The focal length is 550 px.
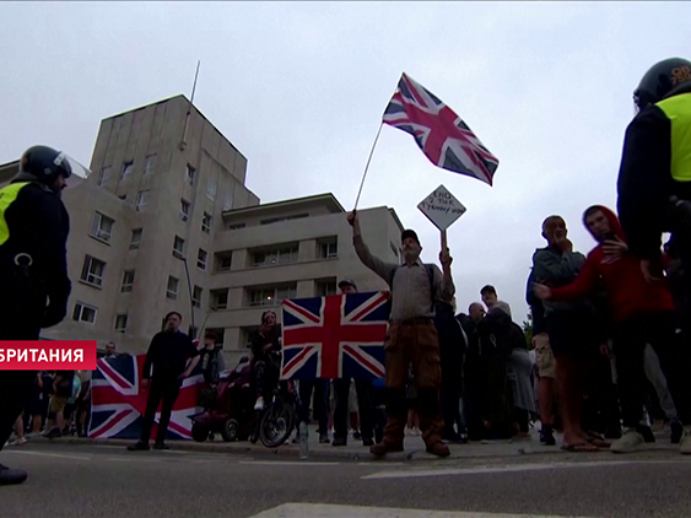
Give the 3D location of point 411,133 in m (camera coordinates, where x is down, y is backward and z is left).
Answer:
(-1.73, -7.54, -0.91)

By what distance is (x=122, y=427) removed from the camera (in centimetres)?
967

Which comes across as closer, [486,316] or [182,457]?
[182,457]

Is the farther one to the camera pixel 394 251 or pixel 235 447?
pixel 394 251

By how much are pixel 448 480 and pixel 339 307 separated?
14.1ft

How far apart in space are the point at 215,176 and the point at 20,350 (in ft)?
135

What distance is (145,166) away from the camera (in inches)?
1515

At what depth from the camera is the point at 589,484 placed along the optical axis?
7.54ft

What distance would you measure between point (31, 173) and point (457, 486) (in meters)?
3.15

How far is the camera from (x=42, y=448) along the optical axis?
7.78 meters

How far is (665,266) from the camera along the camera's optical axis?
2.75 metres

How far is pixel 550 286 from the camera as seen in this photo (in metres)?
4.95

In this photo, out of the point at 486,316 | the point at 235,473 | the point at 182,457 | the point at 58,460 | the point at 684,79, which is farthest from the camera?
the point at 486,316

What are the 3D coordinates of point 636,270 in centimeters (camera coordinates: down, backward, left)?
(9, -417, -220)

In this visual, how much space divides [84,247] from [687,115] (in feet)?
113

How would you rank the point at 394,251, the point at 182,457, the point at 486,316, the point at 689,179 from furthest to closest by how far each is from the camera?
the point at 394,251, the point at 486,316, the point at 182,457, the point at 689,179

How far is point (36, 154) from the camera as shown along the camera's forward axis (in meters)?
3.56

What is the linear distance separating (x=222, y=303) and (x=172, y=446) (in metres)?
34.1

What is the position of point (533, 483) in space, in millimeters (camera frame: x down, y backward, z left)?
(980, -2407, -820)

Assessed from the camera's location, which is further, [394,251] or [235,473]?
[394,251]

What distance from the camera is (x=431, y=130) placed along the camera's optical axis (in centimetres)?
766

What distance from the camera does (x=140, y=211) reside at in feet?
121

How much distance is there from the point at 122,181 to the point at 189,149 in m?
5.24
